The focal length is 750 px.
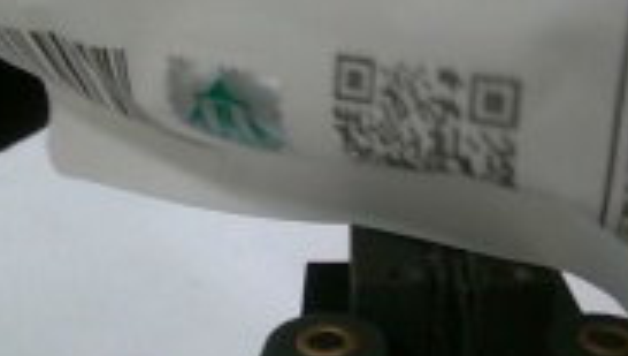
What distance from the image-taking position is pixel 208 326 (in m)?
0.258

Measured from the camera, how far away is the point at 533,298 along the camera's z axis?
7.7cm

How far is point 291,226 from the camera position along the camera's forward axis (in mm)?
297

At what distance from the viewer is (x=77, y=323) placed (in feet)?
0.896

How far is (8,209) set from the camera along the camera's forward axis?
0.348m

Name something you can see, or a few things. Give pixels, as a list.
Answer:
- QR code [426,115]

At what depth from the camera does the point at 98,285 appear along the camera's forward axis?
28.9cm

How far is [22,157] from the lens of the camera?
1.279 feet

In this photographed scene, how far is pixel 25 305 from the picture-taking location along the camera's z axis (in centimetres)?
28.7
